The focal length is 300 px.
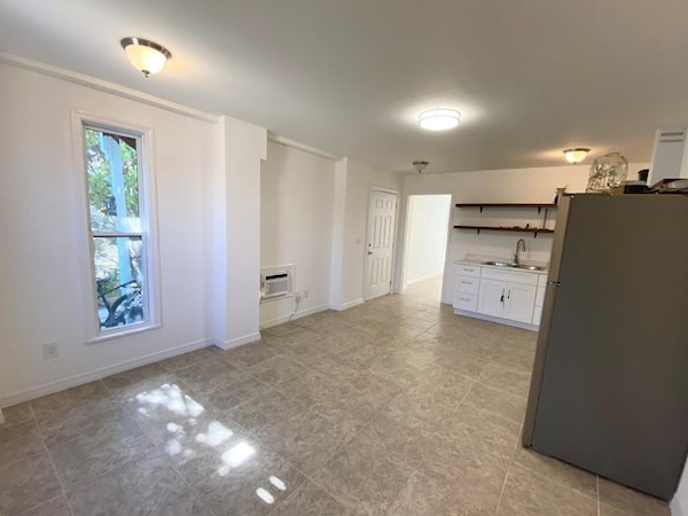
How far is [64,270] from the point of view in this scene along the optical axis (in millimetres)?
2396

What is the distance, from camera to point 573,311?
5.91ft

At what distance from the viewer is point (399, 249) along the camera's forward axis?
20.2ft

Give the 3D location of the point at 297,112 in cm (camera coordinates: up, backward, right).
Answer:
(131, -279, -41)

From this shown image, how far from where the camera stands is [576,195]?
5.73ft

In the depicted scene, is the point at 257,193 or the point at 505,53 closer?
the point at 505,53

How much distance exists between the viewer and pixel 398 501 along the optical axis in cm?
157

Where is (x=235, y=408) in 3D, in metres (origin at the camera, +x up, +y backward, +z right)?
(-1.14, -2.30, -0.82)

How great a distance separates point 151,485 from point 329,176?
13.1 feet

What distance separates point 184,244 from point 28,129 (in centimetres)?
130

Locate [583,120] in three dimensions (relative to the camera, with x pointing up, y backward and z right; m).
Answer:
(1.16, -2.56, 2.04)

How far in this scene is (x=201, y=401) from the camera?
237cm

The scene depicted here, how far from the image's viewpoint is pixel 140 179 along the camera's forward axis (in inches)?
108

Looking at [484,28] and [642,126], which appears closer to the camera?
[484,28]

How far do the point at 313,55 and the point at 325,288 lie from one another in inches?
139

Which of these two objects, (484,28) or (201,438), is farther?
(201,438)

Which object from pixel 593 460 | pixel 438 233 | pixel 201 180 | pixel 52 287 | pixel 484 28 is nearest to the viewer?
pixel 484 28

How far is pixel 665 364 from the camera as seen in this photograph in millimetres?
1582

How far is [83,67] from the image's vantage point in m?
2.17

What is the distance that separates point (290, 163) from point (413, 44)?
2.66 metres

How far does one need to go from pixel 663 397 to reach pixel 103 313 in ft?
13.1

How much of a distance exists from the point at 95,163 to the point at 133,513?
2458 millimetres

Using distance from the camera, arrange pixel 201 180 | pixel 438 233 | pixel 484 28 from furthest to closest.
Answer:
pixel 438 233, pixel 201 180, pixel 484 28
